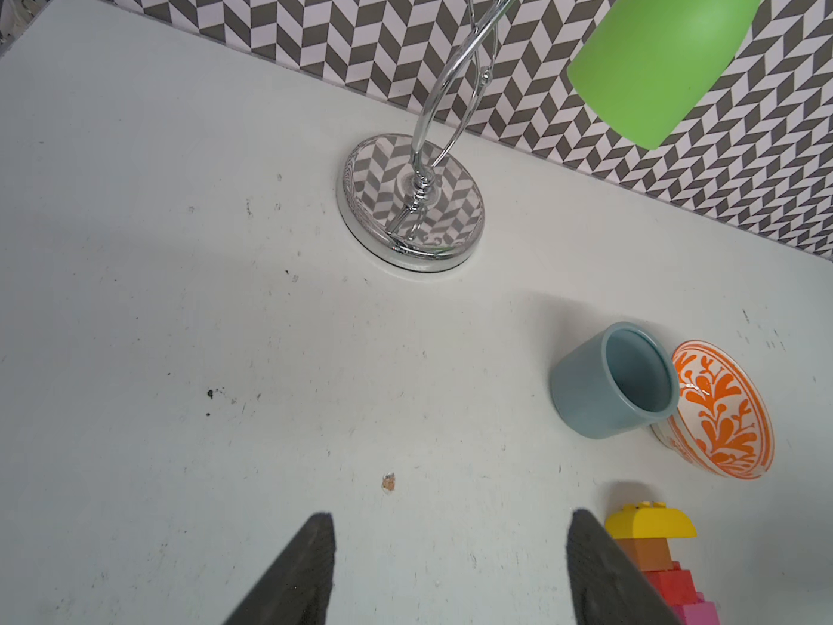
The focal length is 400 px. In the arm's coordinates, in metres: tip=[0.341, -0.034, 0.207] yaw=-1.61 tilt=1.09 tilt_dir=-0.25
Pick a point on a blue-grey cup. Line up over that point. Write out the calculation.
Blue-grey cup: at (593, 392)
Where the gripper would land: (319, 554)
Error right in the picture ≈ 0.187 m
Error up in the picture ≈ 0.102 m
Picture right, in the arm's axes = (cos(yaw), sin(yaw)) = (cos(-1.61), sin(-1.61)) = (-0.039, -0.999)
Picture up, in the arm's axes = (-sin(yaw), cos(yaw)) = (0.999, -0.039)
Move = error right * picture right + error up * picture up = 0.187 * (-0.039, -0.999) + 0.102 * (0.999, -0.039) = (0.095, -0.191) m
Target = tip + move = (0.341, -0.034) + (0.095, -0.191) = (0.436, -0.225) m
Length of the move = sqrt(0.095^2 + (-0.191)^2) = 0.213 m
Lined up before the move (within 0.02 m)? 0.213 >= 0.02, so no
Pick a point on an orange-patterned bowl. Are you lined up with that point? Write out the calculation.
Orange-patterned bowl: at (720, 432)
Where the gripper would land: (319, 554)
Error right in the picture ≈ 0.357 m
Error up in the picture ≈ 0.097 m
Picture right, in the arm's axes = (cos(yaw), sin(yaw)) = (cos(-1.61), sin(-1.61)) = (-0.039, -0.999)
Picture up, in the arm's axes = (-sin(yaw), cos(yaw)) = (0.999, -0.039)
Move = error right * picture right + error up * picture up = 0.357 * (-0.039, -0.999) + 0.097 * (0.999, -0.039) = (0.083, -0.360) m
Target = tip + move = (0.341, -0.034) + (0.083, -0.360) = (0.424, -0.394) m
Length of the move = sqrt(0.083^2 + (-0.360)^2) = 0.369 m
Lined up (within 0.02 m)? 0.369 >= 0.02, so no
